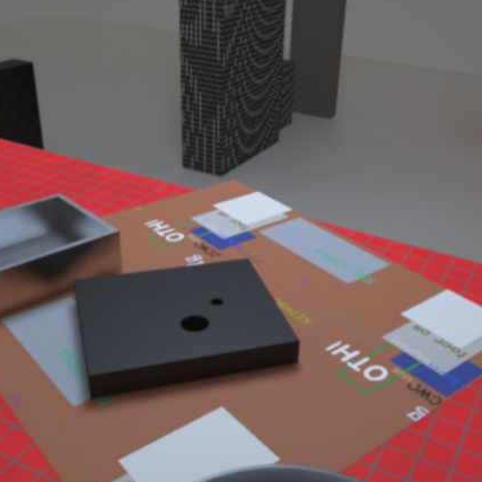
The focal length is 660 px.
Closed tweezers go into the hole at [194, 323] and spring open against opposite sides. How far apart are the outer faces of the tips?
around 2 cm
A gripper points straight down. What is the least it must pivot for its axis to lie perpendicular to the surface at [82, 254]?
around 90°
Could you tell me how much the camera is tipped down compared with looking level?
around 28°
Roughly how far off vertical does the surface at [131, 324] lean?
around 90°
